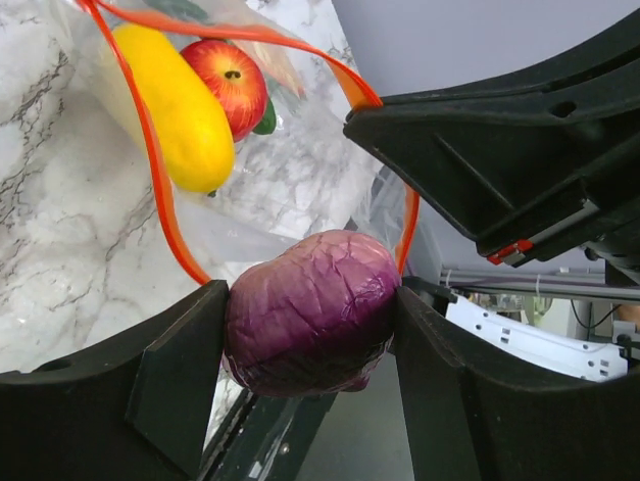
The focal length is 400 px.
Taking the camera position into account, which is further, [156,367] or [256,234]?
[256,234]

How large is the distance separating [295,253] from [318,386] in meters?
0.045

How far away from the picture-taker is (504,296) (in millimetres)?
805

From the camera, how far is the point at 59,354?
0.916 feet

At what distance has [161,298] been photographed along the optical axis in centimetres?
34.1

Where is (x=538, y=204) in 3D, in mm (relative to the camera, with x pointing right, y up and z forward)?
(91, 15, 165)

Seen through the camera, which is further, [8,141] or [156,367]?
[8,141]

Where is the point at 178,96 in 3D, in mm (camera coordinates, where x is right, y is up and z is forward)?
(-85, 86, 240)

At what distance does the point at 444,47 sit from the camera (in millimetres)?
542

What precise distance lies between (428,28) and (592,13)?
186 mm

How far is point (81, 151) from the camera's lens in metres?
0.289

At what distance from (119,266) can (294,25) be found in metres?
0.337

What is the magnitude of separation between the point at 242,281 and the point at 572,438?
111mm

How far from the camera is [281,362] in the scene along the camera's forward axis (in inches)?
4.87

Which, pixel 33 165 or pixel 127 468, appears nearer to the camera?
pixel 127 468

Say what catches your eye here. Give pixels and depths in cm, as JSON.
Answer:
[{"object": "purple cabbage", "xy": [309, 310], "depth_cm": 12.3}]

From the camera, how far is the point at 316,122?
0.503 meters

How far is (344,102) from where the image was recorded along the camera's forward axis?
1.811 feet
